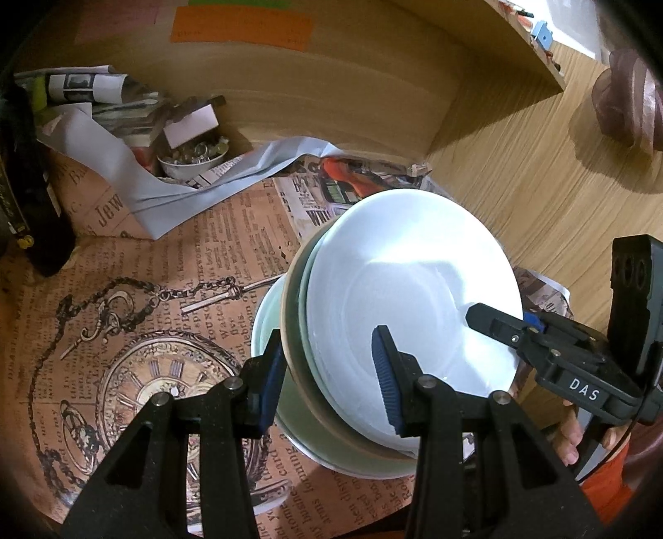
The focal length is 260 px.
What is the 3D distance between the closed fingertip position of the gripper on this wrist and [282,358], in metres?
0.038

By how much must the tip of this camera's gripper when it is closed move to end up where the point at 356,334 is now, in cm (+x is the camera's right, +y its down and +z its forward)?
(1.5, 0.4, 1.2)

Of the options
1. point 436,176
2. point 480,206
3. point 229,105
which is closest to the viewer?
point 229,105

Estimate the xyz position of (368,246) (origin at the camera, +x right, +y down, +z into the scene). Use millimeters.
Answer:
(23, -13, 155)

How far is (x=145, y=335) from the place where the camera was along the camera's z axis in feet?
0.521

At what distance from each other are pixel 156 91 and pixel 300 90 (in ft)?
0.744

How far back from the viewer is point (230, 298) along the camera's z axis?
0.209 meters

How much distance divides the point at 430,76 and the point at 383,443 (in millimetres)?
529

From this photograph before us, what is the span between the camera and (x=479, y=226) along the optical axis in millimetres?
150

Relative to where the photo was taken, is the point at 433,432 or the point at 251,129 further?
the point at 251,129

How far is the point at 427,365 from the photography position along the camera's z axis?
5.71 inches

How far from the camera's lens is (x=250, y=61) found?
0.264 m

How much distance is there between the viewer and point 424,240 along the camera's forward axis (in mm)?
165

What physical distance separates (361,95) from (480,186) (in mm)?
264

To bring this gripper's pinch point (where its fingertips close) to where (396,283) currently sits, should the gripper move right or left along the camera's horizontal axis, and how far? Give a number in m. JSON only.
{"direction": "right", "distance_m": 0.043}

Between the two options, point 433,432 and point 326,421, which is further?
point 326,421

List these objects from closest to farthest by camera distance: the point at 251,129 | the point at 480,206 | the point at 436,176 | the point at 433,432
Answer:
1. the point at 433,432
2. the point at 251,129
3. the point at 480,206
4. the point at 436,176

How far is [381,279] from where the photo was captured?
0.531ft

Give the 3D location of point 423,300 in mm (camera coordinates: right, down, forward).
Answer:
(63, 22, 164)

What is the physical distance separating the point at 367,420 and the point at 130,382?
16.8cm

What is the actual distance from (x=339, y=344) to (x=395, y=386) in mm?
56

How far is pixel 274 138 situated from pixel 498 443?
450mm

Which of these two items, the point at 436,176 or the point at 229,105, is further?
the point at 436,176

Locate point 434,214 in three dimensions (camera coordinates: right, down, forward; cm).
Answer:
(6.8, -3.5, 15.6)

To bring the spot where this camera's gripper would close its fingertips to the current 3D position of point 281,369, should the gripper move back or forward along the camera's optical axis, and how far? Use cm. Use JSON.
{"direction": "back", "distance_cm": 3.6}

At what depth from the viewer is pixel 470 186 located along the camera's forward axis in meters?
0.405

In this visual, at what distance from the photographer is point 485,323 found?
138mm
